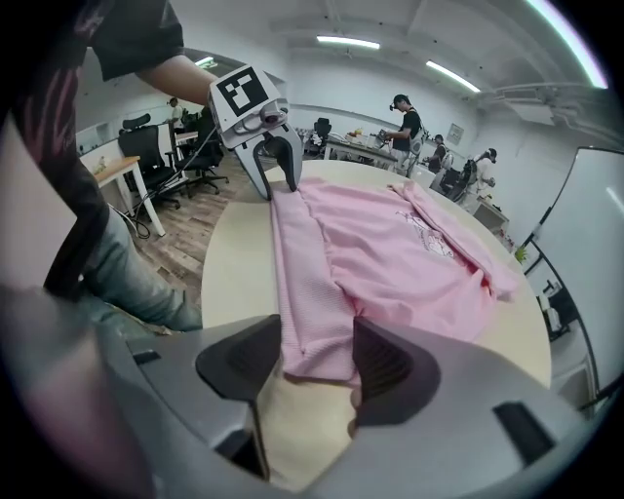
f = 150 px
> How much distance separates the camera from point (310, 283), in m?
0.132 m
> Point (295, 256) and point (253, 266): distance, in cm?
4.6 cm
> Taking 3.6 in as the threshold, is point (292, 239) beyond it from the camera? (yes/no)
yes
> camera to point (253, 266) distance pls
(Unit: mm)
143 mm
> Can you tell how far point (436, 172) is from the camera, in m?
2.828 m
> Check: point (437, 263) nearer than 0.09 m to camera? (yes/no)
no
